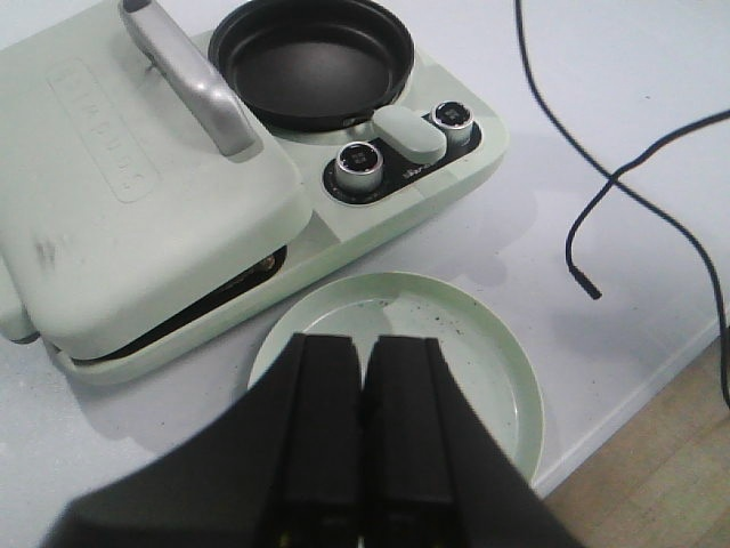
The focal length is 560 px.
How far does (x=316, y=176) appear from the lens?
0.403 metres

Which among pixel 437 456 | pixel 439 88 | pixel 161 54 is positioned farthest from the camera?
pixel 439 88

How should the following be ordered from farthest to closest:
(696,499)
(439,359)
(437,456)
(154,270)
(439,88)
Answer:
(696,499), (439,88), (154,270), (439,359), (437,456)

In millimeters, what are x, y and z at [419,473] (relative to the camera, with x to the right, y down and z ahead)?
(7, 30, 75)

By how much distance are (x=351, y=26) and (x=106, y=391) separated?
0.359 m

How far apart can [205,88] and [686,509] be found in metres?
1.184

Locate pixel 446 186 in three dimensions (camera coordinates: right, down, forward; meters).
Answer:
(0.058, -0.045, 0.404)

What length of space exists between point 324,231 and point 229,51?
0.659 ft

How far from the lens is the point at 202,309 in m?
0.336

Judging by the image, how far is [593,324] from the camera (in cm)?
40.9

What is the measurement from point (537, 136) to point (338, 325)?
0.269m

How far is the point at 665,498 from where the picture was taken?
108.0 centimetres

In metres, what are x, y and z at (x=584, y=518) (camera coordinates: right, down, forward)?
(0.407, 0.503, 1.050)

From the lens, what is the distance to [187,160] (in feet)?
1.084

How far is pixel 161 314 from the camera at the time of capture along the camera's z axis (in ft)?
1.016

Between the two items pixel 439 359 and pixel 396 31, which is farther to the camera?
pixel 396 31

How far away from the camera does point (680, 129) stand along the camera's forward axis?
528 millimetres

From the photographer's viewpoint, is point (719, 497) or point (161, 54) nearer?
point (161, 54)

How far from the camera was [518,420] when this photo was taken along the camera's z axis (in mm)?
360

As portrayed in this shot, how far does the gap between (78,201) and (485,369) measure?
0.275 meters

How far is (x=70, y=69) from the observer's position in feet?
1.260

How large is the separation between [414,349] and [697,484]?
1258 millimetres
